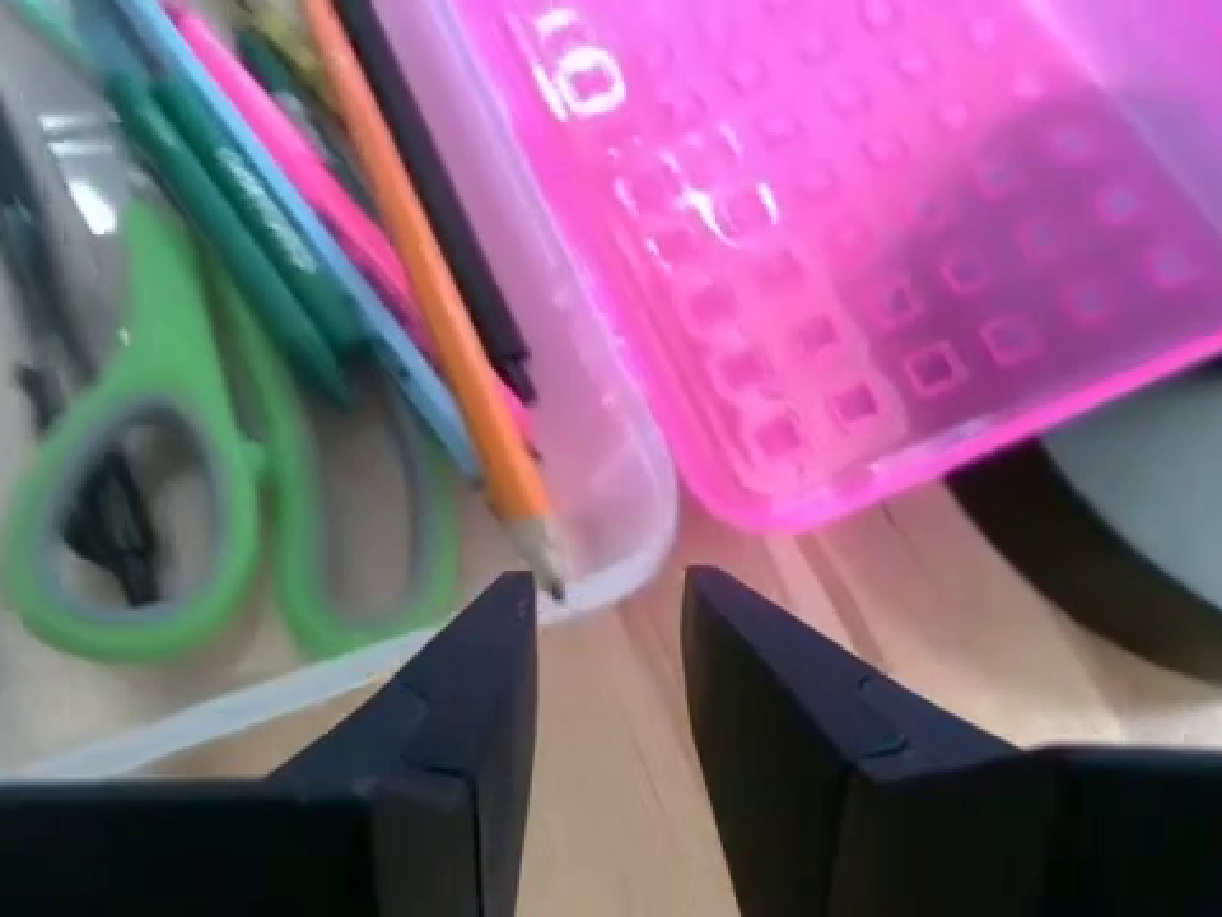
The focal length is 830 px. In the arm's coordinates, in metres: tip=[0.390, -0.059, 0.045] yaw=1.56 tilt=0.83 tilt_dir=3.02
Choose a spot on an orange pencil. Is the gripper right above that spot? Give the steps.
Orange pencil: at (520, 497)
Where the gripper would land: (552, 682)
Offset right in the image ≈ -0.009 m
Offset up in the image ≈ 0.028 m
Image right, in the arm's axes = (cos(yaw), sin(yaw)) = (cos(1.56), sin(1.56)) = (0.011, 1.000)
Image up, in the arm's axes = (-sin(yaw), cos(yaw)) = (-1.000, 0.011)
Move = offset right * image right + offset up * image up = -0.009 * (0.011, 1.000) + 0.028 * (-1.000, 0.011) = (-0.028, -0.009) m
Target = tip + move = (0.390, -0.059) + (-0.028, -0.009) = (0.362, -0.068) m
Length of the move = sqrt((-0.028)^2 + (-0.009)^2) = 0.029 m
Lined up (within 0.02 m)? 0.029 >= 0.02, so no
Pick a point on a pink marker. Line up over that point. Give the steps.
Pink marker: at (350, 225)
Where the gripper would land: (552, 682)
Offset right in the image ≈ -0.044 m
Offset up in the image ≈ 0.084 m
Image right, in the arm's axes = (cos(yaw), sin(yaw)) = (cos(1.56), sin(1.56)) = (0.011, 1.000)
Image up, in the arm's axes = (-sin(yaw), cos(yaw)) = (-1.000, 0.011)
Move = offset right * image right + offset up * image up = -0.044 * (0.011, 1.000) + 0.084 * (-1.000, 0.011) = (-0.084, -0.043) m
Target = tip + move = (0.390, -0.059) + (-0.084, -0.043) = (0.306, -0.102) m
Length of the move = sqrt((-0.084)^2 + (-0.043)^2) = 0.094 m
Lined up before the move (within 0.02 m)? 0.094 >= 0.02, so no
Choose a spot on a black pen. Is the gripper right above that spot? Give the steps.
Black pen: at (108, 520)
Where the gripper would land: (552, 682)
Offset right in the image ≈ -0.079 m
Offset up in the image ≈ 0.020 m
Image right, in the arm's axes = (cos(yaw), sin(yaw)) = (cos(1.56), sin(1.56)) = (0.011, 1.000)
Image up, in the arm's axes = (-sin(yaw), cos(yaw)) = (-1.000, 0.011)
Move = offset right * image right + offset up * image up = -0.079 * (0.011, 1.000) + 0.020 * (-1.000, 0.011) = (-0.021, -0.079) m
Target = tip + move = (0.390, -0.059) + (-0.021, -0.079) = (0.369, -0.138) m
Length of the move = sqrt((-0.021)^2 + (-0.079)^2) = 0.082 m
Lined up (within 0.02 m)? 0.082 >= 0.02, so no
